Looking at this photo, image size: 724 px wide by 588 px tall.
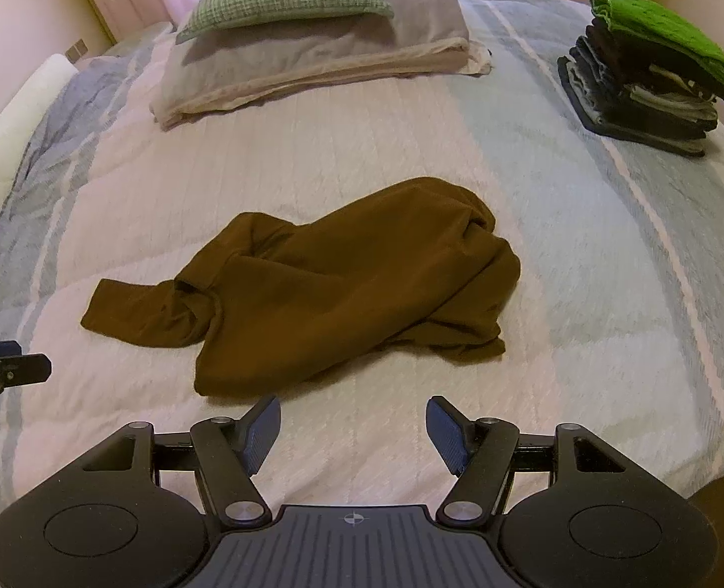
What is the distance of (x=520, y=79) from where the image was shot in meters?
0.731

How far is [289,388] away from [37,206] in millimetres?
936

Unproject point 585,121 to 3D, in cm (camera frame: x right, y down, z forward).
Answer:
(49.2, -38.1, 63.8)

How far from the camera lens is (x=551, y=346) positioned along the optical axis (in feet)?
1.506

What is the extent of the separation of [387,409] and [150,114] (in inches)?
38.75

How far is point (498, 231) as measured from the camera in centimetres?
55.0

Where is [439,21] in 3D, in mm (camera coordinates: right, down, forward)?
(185, -630, 667)

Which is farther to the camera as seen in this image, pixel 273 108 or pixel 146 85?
pixel 146 85

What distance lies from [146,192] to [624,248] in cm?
95.0

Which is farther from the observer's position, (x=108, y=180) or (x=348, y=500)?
(x=108, y=180)

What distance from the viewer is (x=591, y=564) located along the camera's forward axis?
0.121 ft

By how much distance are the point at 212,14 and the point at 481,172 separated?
26.39 inches

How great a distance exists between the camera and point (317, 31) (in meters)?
0.676

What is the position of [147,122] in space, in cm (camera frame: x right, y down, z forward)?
(-58.1, -48.3, 81.4)

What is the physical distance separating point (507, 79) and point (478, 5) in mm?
478

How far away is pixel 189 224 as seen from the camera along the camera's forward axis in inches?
24.96

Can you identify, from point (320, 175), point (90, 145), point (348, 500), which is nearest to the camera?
point (348, 500)

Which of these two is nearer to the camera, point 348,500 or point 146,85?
point 348,500

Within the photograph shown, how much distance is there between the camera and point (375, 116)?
706 mm

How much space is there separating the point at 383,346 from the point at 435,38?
69.4 centimetres

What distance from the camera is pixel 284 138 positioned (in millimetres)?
707

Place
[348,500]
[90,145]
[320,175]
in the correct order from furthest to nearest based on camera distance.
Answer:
[90,145] → [320,175] → [348,500]

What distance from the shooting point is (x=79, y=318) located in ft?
1.793
